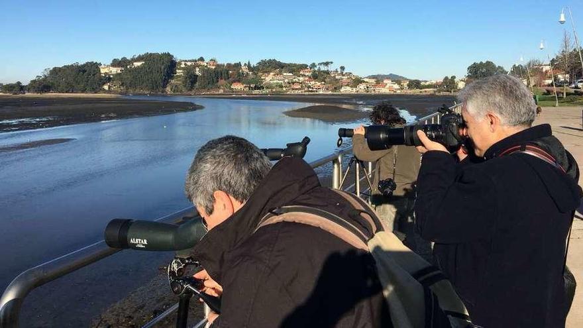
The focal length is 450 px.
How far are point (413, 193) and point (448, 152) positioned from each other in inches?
78.5

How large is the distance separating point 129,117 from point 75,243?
3153cm

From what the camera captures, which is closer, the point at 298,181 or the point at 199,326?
the point at 298,181

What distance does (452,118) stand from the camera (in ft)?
6.18

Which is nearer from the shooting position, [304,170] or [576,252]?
[304,170]

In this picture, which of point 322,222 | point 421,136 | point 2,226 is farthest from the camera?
point 2,226

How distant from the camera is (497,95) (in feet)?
5.44

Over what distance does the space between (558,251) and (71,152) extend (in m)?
17.9

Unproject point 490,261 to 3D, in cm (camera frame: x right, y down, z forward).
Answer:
(68, 33, 155)

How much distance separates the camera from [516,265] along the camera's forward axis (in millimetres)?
1517

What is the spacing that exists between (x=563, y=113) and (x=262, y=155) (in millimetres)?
23400

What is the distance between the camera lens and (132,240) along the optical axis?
1.45 meters

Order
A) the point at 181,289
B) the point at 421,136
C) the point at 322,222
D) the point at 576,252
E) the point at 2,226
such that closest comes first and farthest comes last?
the point at 322,222, the point at 181,289, the point at 421,136, the point at 576,252, the point at 2,226

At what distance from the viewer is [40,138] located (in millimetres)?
21312

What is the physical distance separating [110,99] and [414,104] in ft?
176

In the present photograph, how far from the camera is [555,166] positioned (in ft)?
4.96

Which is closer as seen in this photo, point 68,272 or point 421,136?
point 68,272

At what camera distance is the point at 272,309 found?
104 cm

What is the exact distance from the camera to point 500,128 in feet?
5.46

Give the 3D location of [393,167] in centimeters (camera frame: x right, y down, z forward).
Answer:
(85, 3, 376)

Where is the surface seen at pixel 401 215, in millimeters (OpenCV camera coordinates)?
(918, 427, 3785)

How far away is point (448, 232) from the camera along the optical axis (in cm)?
152

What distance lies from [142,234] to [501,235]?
1.18m
